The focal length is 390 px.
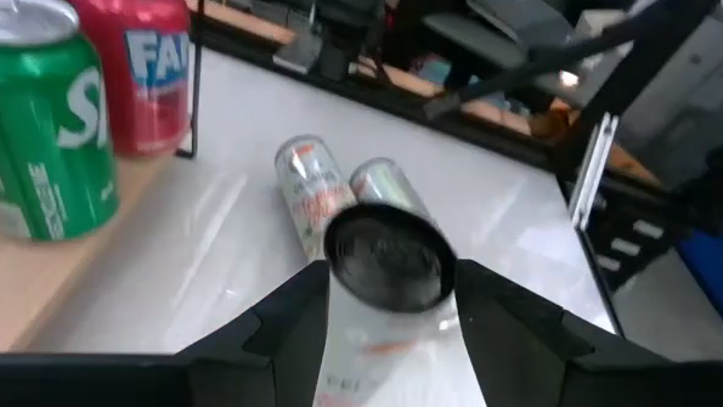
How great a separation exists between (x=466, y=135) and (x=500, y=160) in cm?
6.1

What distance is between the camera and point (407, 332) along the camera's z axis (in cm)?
13.8

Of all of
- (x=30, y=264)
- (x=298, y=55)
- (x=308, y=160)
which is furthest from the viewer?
(x=298, y=55)

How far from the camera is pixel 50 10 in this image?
17.4cm

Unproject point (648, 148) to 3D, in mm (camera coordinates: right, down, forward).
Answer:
(1709, -326, 2355)

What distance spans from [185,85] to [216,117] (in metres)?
0.16

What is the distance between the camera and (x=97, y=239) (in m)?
0.24

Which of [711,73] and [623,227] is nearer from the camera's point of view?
[623,227]

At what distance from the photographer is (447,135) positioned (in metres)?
0.58

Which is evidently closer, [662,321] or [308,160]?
[308,160]

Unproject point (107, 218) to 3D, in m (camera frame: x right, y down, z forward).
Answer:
(-0.156, 0.009, 0.236)

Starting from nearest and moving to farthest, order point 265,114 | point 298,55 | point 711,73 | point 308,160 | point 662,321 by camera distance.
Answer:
point 308,160
point 265,114
point 298,55
point 662,321
point 711,73

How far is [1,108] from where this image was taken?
0.16m

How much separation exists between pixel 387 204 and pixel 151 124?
0.664 ft

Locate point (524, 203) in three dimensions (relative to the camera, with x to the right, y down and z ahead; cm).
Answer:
(20.9, 0.0, 50.9)

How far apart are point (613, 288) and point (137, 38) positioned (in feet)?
2.53

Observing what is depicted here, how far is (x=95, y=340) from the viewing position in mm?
235

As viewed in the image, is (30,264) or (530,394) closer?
(530,394)

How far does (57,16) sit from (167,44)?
2.92 inches

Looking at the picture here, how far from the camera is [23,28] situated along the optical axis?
160 mm

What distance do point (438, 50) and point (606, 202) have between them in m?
0.48

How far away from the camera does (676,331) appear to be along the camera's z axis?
1.60 metres

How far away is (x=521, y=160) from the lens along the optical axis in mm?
587
